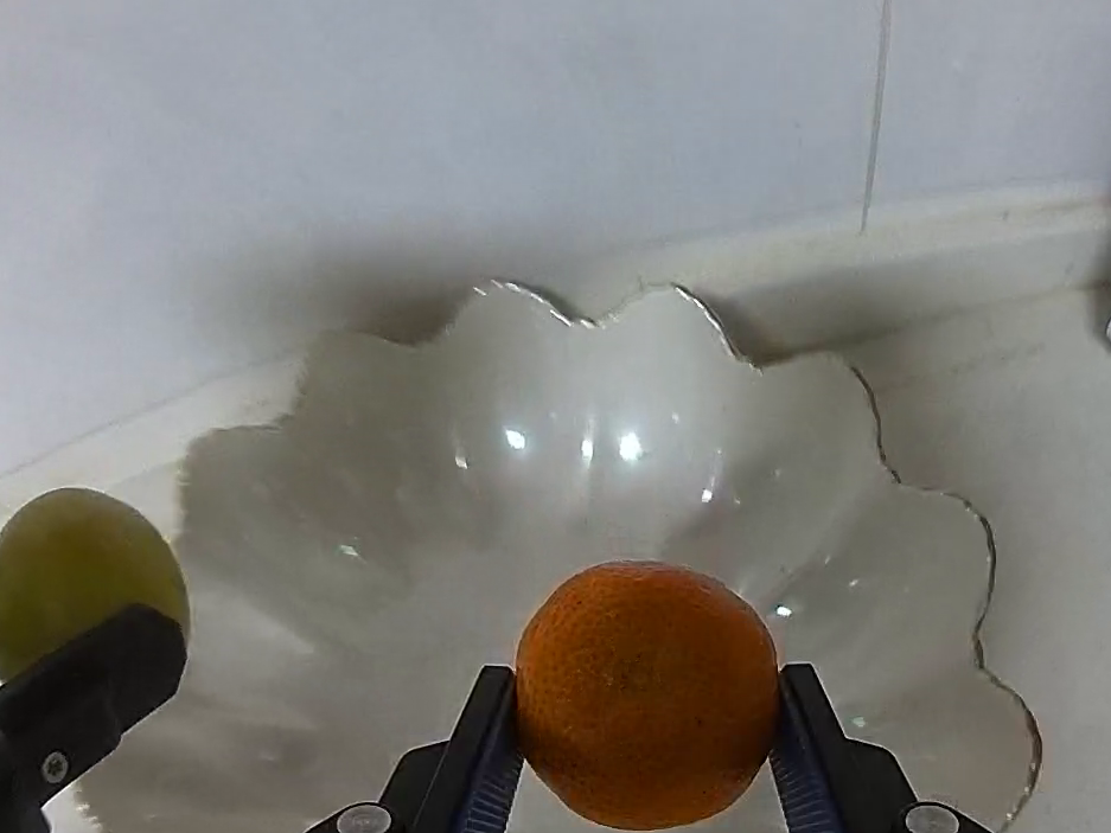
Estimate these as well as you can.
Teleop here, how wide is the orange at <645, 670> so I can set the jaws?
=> 3.9 cm.
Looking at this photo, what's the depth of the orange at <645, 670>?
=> 10.2 cm.
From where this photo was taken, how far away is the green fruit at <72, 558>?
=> 10.7 cm.
